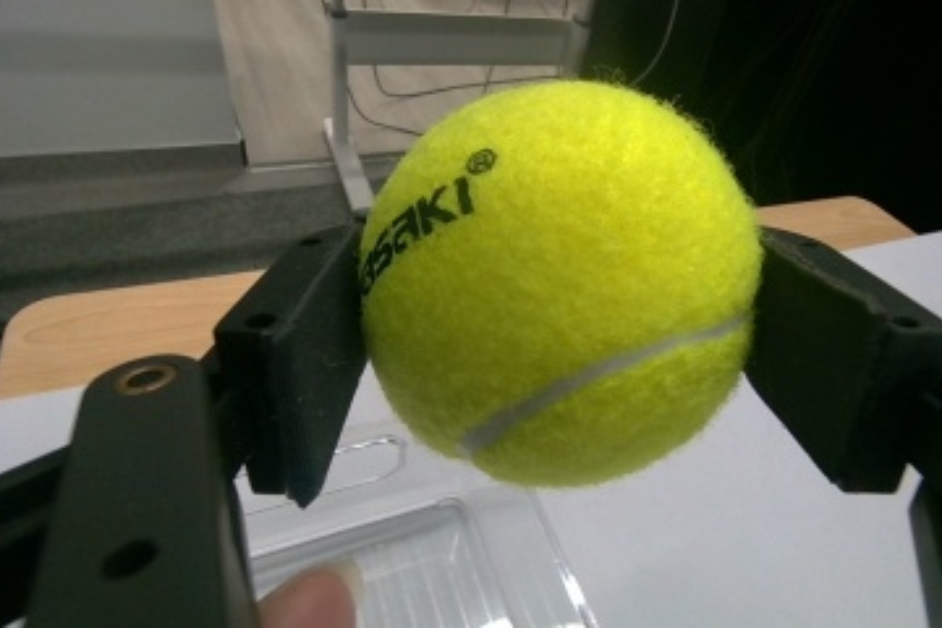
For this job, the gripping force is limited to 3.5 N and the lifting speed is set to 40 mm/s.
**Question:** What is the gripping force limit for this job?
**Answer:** The gripping force limit is 3.5 N.

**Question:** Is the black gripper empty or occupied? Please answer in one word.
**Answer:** Occupied

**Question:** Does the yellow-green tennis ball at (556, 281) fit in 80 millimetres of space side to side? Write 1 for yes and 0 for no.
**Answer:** 1

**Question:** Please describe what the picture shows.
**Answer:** A black gripper holds a yellow-green tennis ball above a white surface, with a clear plastic tray and the tip of a person's finger or thumb visible below.

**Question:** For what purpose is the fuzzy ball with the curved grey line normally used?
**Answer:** Playing tennis

